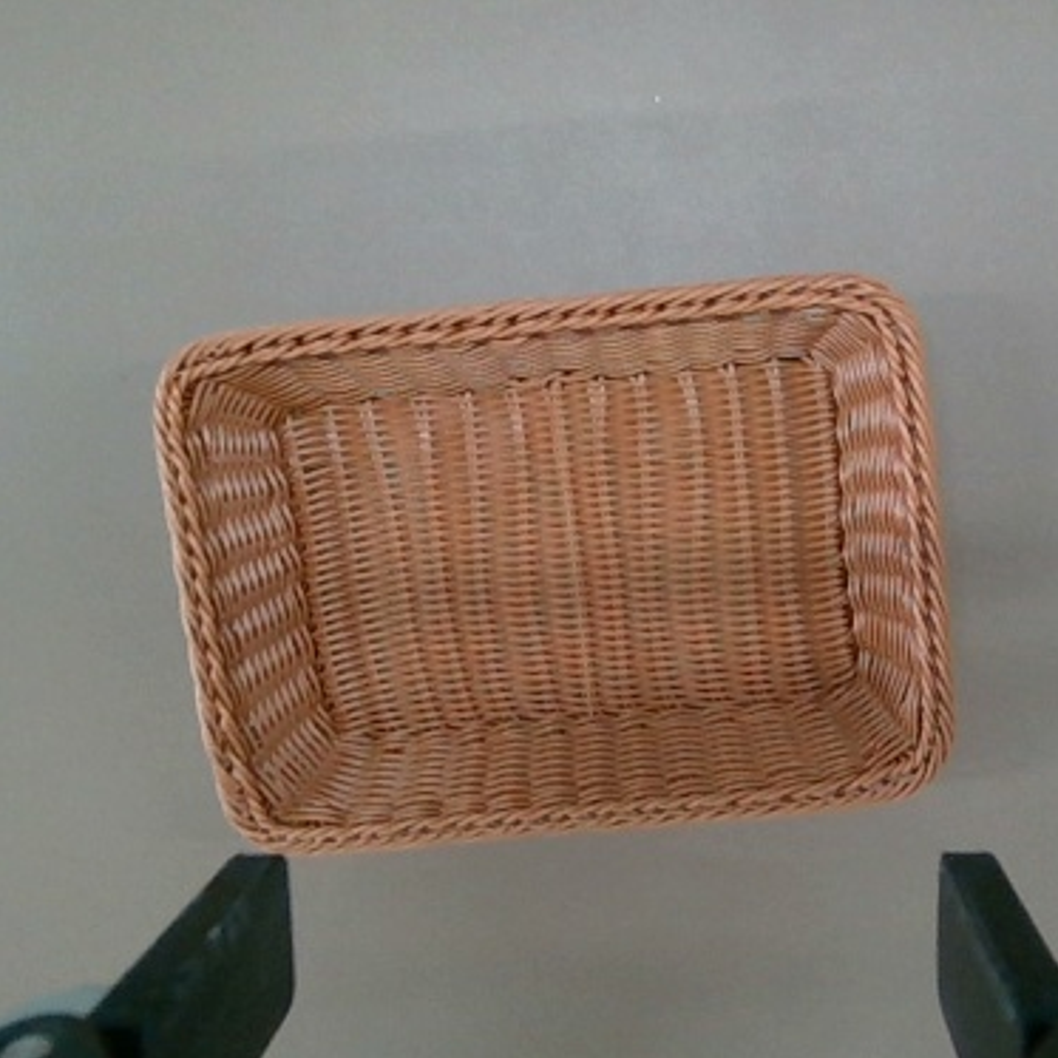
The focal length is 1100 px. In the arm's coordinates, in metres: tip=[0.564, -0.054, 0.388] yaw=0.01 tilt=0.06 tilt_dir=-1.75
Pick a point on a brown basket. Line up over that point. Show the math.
Brown basket: at (534, 310)
Where the gripper would land: (674, 477)
Gap right in the picture: about -0.058 m
Gap up in the picture: about 0.084 m
Picture right, in the arm's axes = (cos(yaw), sin(yaw)) = (cos(0.01), sin(0.01)) = (1.000, 0.010)
Picture up, in the arm's axes = (-sin(yaw), cos(yaw)) = (-0.010, 1.000)
Move = gap right * picture right + gap up * picture up = -0.058 * (1.000, 0.010) + 0.084 * (-0.010, 1.000) = (-0.059, 0.083) m
Goal = tip + move = (0.564, -0.054) + (-0.059, 0.083) = (0.505, 0.029) m
Distance to move = sqrt((-0.059)^2 + 0.083^2) = 0.102 m
Already lined up (within 0.02 m)? 0.102 >= 0.02, so no
